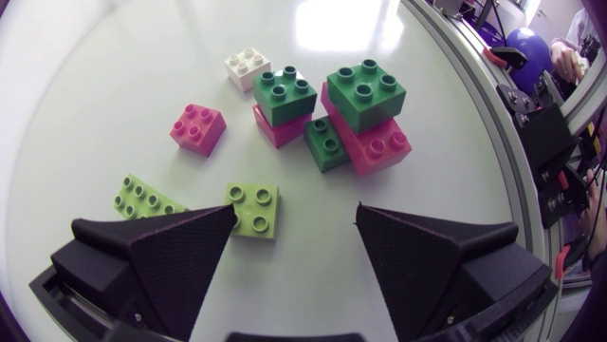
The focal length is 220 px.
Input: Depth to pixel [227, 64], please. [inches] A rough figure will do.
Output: 7 inches
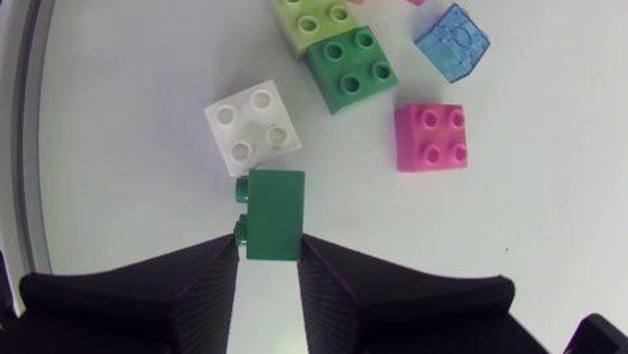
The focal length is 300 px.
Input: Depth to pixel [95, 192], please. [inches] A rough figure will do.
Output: 5 inches
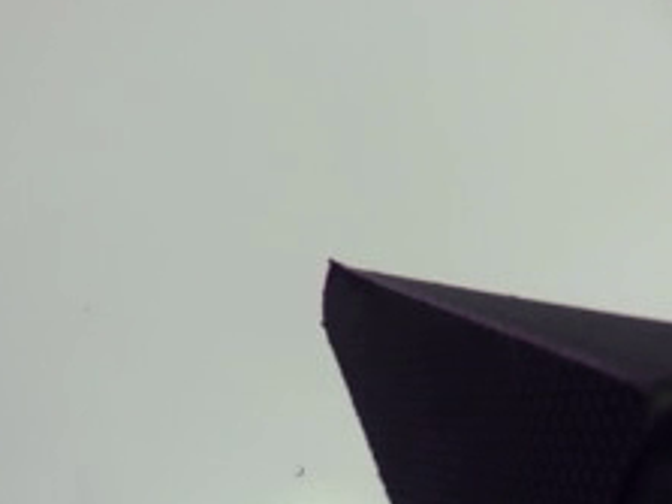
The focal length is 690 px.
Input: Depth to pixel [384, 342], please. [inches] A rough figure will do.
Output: 4 inches
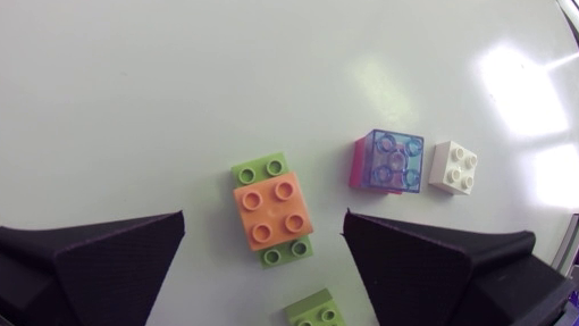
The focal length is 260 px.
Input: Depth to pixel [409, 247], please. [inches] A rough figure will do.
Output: 3 inches
